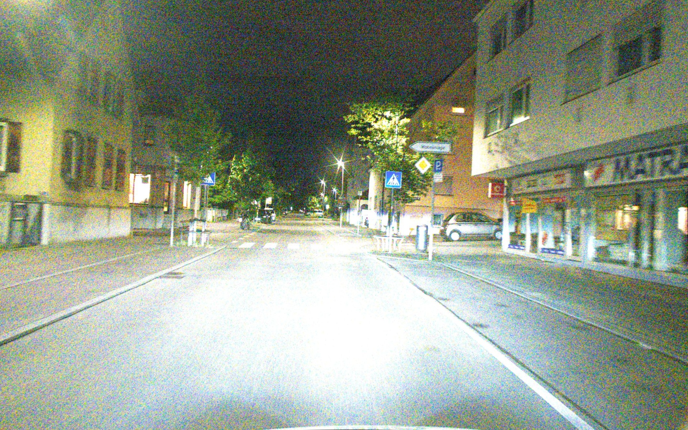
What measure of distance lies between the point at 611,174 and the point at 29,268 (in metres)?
14.8

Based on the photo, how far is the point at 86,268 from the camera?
13.2 meters

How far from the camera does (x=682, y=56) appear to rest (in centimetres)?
1132

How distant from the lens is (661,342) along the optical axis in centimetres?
713

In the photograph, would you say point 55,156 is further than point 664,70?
Yes

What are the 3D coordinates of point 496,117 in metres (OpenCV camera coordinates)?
(5.66, -3.46, 22.30)

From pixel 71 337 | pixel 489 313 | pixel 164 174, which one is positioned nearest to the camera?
pixel 71 337

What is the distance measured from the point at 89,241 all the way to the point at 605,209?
1767 centimetres

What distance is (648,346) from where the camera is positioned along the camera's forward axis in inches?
278

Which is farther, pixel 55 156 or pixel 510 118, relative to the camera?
pixel 510 118

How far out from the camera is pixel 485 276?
14.4 meters

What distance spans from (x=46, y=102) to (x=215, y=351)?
15.1 meters

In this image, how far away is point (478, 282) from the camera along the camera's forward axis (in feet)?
44.0

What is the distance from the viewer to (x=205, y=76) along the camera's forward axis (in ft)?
73.6

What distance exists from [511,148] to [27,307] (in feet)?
52.6

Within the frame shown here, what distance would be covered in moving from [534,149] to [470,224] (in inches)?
514

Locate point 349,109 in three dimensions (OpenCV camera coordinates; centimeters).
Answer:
(0, -398, 2360)

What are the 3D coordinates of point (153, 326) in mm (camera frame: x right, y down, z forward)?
(-2573, 1436, 7574)

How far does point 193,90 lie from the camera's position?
74.3ft

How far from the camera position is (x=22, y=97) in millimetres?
18042

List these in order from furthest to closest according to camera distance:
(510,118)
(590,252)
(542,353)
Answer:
1. (510,118)
2. (590,252)
3. (542,353)

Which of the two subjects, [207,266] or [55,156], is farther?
[55,156]

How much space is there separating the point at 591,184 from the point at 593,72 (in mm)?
3568
